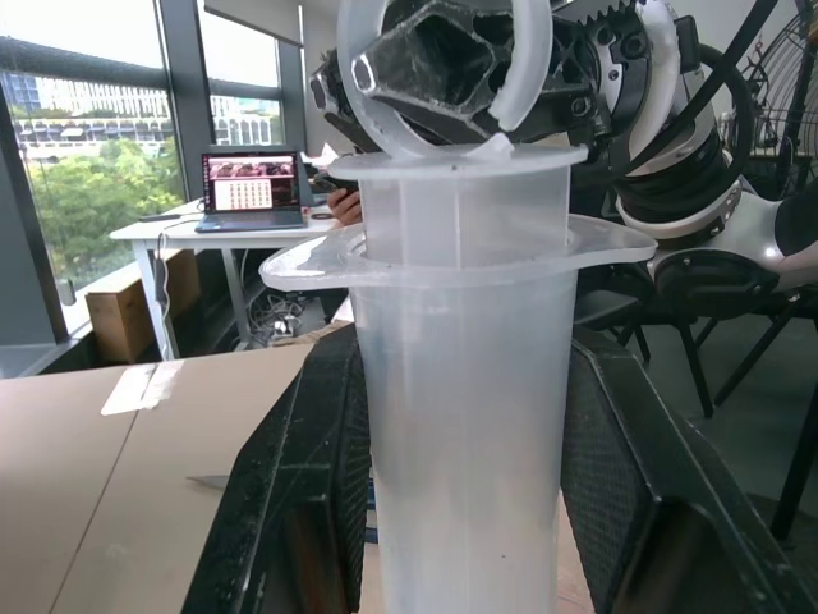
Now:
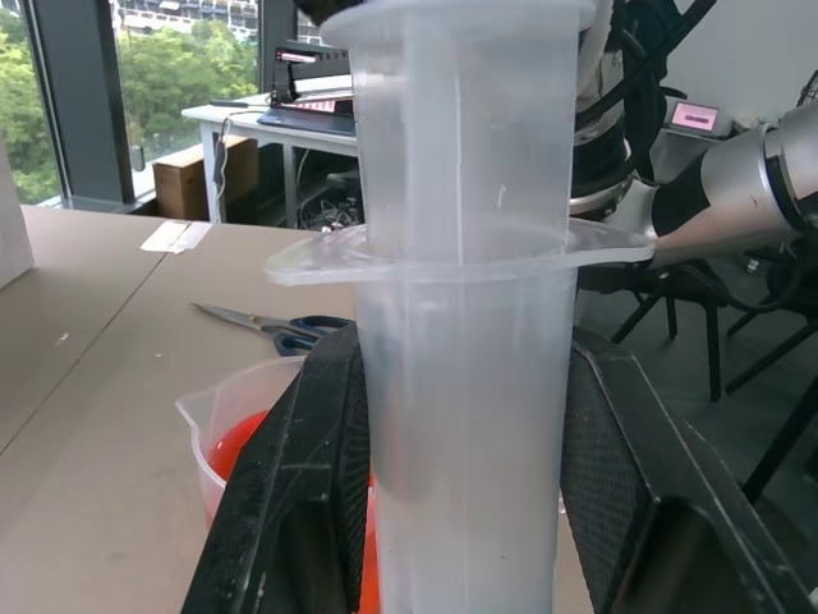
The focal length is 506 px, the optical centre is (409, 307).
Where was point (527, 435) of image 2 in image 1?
moved
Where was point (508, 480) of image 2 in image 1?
moved
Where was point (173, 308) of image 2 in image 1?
[165, 489]
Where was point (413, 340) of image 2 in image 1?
moved
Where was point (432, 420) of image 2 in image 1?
moved
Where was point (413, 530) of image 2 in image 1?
moved
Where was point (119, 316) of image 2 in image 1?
[96, 520]
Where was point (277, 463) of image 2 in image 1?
on the gripper
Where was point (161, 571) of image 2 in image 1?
out of view
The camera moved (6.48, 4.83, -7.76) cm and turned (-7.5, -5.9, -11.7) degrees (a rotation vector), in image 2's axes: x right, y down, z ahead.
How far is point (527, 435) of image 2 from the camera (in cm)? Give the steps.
Match in image 1: it moved, so can't triangulate
Depth by eye ~ 7.9 cm
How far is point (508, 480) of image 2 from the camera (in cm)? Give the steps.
Match in image 1: it moved, so can't triangulate
Depth by eye ~ 8.1 cm
